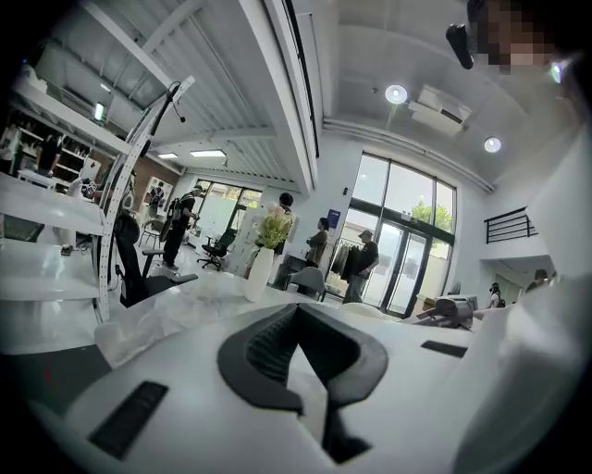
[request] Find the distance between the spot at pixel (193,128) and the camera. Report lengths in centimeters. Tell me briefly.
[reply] The spot at pixel (193,128) appears at a camera distance of 212.7 centimeters.
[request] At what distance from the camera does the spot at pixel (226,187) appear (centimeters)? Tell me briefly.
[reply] Along the camera's viewing axis, the spot at pixel (226,187) is 452.2 centimeters out.
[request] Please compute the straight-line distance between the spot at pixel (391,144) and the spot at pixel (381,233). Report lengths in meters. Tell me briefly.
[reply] Straight-line distance, the spot at pixel (391,144) to the spot at pixel (381,233): 2.749 meters.
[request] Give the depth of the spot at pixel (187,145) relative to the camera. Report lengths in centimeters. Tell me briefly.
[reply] Relative to the camera, the spot at pixel (187,145) sits at a depth of 283.0 centimeters.
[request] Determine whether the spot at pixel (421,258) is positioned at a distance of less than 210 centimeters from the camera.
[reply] no
